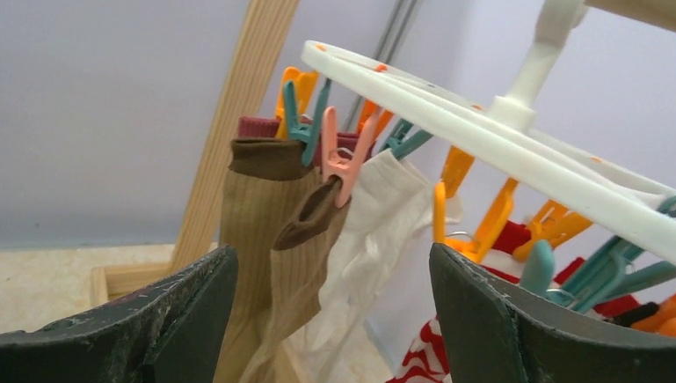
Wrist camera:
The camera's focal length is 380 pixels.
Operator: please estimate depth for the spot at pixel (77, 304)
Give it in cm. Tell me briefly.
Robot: The spot at pixel (77, 304) has a depth from the camera of 53.4 centimetres.
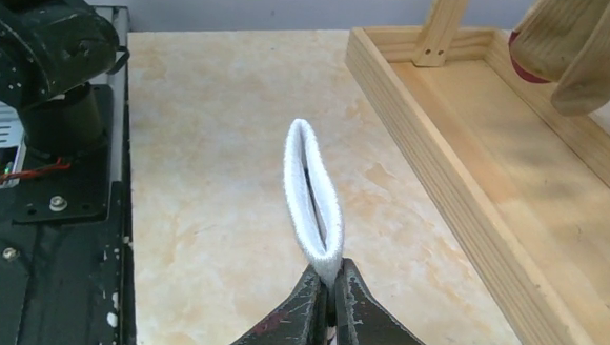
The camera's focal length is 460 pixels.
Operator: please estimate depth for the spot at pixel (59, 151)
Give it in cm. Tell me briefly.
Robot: The spot at pixel (59, 151) has a depth from the camera of 43.3 centimetres.
